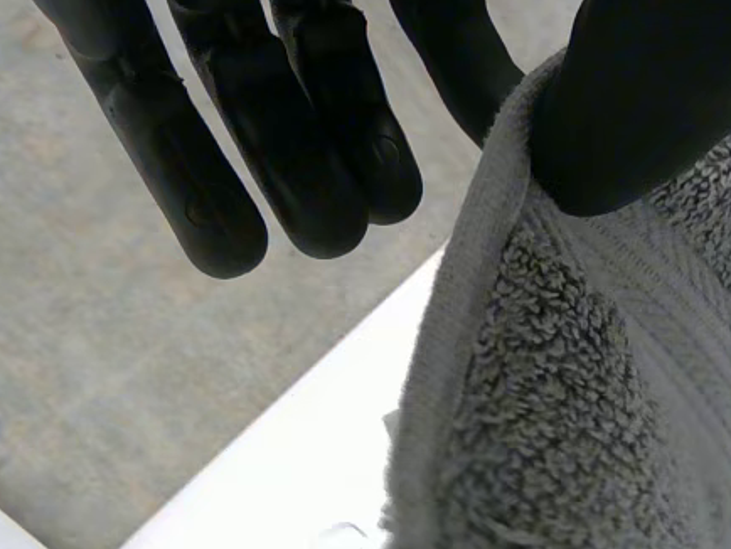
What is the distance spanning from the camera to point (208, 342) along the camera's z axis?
0.658 meters

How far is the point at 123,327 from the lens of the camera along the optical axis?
640mm

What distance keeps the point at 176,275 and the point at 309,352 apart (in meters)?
0.152

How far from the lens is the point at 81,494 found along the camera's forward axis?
2.127 feet

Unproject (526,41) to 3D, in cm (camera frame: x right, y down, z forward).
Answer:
(17.3, -25.1, 69.6)

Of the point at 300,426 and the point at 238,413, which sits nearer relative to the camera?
the point at 300,426

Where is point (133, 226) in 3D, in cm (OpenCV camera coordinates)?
(-21.7, -4.5, 63.2)

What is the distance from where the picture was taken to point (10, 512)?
63.4 centimetres

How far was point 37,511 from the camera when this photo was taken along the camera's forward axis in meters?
0.641

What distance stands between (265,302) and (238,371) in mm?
74

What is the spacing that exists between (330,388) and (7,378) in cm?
30.2

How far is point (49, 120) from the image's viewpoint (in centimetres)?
60.7

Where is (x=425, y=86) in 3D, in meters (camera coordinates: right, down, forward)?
(0.062, -0.194, 0.679)

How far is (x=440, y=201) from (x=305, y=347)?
0.678 ft

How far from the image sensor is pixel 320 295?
2.221 ft

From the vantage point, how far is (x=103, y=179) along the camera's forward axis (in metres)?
0.622

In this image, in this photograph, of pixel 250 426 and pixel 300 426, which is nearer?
pixel 300 426

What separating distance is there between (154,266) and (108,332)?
0.246 ft

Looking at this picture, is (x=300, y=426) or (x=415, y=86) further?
(x=415, y=86)

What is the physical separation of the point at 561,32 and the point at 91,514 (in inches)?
27.15

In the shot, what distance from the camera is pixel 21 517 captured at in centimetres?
63.8
